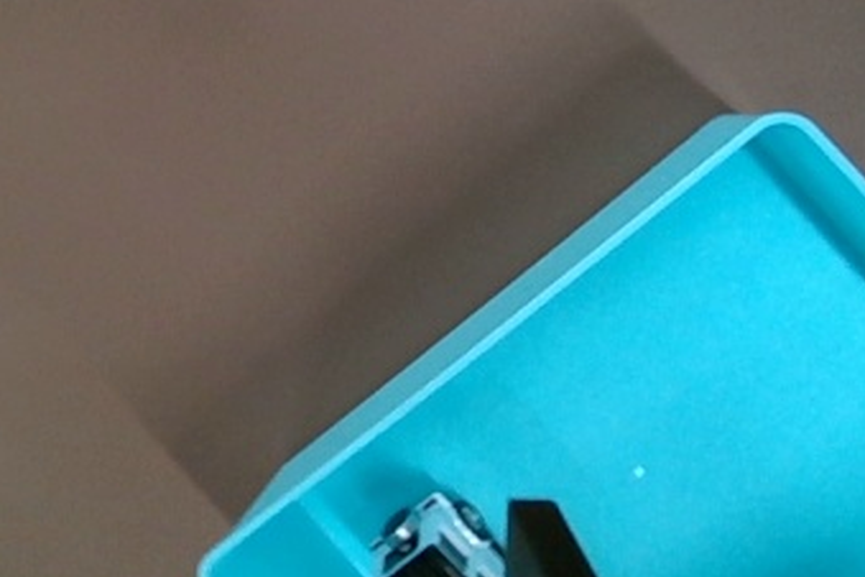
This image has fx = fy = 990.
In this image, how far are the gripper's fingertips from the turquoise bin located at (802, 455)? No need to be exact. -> Approx. 402 mm.
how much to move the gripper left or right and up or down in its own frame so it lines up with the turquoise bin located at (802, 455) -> Right 257 mm and down 115 mm.
